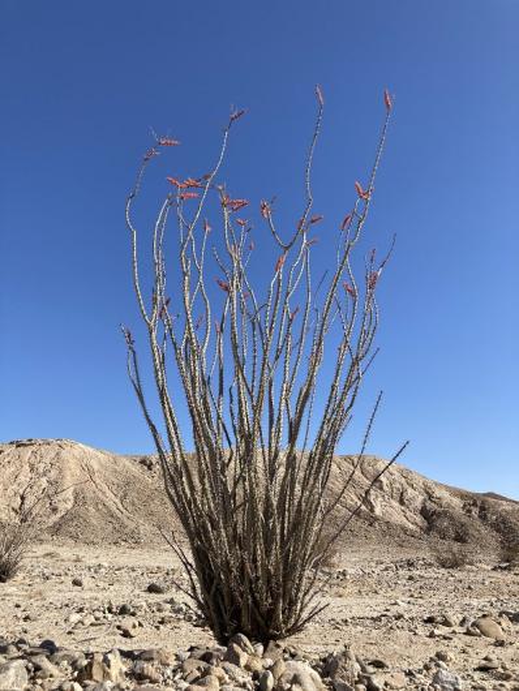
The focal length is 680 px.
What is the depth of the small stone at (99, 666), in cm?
332.0
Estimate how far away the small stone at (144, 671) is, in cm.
336.0
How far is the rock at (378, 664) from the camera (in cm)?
411.3
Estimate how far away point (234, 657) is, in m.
3.617
